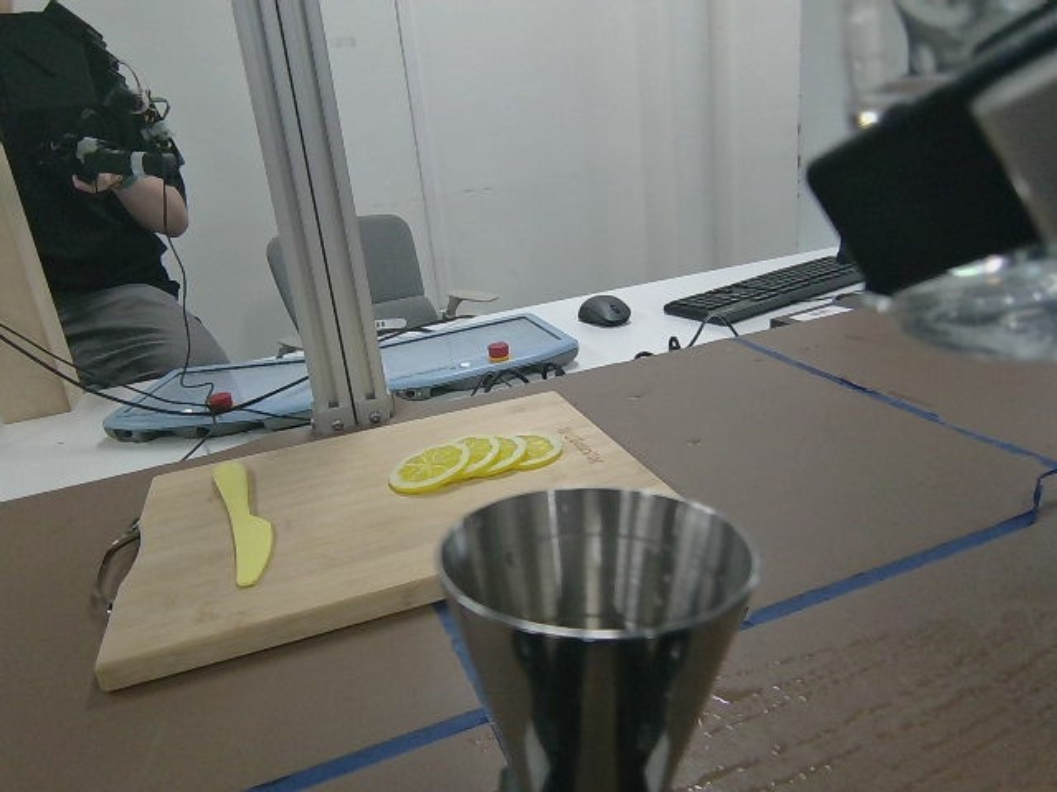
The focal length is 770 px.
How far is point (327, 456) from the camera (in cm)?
58.4
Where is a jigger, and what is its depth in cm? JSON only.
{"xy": [597, 601], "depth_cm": 14.4}
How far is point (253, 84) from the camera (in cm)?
56.6
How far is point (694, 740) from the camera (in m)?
0.316
